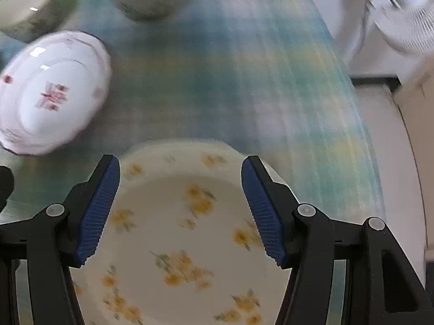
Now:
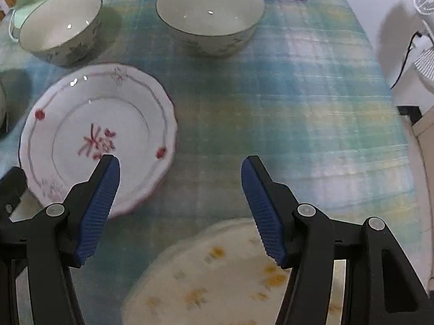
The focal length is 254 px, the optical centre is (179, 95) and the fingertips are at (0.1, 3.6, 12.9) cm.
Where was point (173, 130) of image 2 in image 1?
[108, 76]
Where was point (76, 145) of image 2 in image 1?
[35, 100]
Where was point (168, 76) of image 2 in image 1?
[113, 38]
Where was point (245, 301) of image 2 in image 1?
[174, 229]
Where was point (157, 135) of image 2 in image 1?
[96, 82]
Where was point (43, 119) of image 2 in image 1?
[11, 84]
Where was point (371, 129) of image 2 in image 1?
[308, 71]
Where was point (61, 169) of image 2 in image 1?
[24, 121]
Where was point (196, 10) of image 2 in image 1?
out of view
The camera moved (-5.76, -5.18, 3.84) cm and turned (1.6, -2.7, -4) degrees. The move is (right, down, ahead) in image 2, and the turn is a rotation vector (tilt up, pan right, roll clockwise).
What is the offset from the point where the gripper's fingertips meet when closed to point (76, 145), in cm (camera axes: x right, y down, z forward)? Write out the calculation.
In image 1: (35, 100)
Lens distortion: too large to triangulate
Depth ≈ 25.9 cm
Right of the camera ≈ -11.4 cm
Down from the camera ≈ 5.5 cm
From the fingertips = (right, down, depth) - fingertips = (-11.4, 5.5, 25.9) - (0.1, 3.6, 12.9) = (-11.5, 1.9, 13.0) cm
Is that point where the fingertips would close? no
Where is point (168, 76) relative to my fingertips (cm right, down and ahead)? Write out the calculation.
In image 1: (113, 38)
Lens distortion: too large to triangulate
Depth ≈ 30.8 cm
Right of the camera = (x - centre x) · depth / focal length = (168 - 179) · 30.8 / 254 = -1.3 cm
Down from the camera = (y - centre y) · depth / focal length = (76 - 95) · 30.8 / 254 = -2.3 cm
From the fingertips = (right, down, depth) - fingertips = (-1.3, -2.3, 30.8) - (0.1, 3.6, 12.9) = (-1.4, -5.9, 17.9) cm
Is that point where the fingertips would close? no
